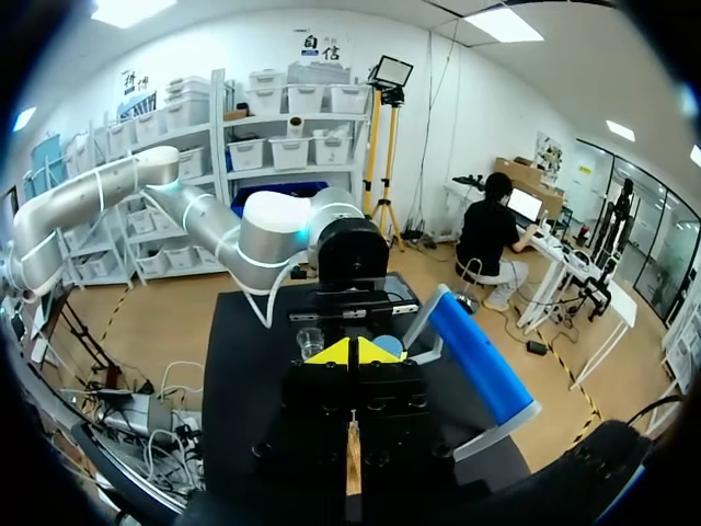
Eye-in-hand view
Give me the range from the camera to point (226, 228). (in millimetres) about 373 mm
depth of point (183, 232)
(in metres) about 1.590 m
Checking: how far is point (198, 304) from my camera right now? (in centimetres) about 162.1 cm
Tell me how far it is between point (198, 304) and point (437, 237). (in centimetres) about 274.5 cm
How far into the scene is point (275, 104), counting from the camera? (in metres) about 1.390 m
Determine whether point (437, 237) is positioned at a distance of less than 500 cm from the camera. yes
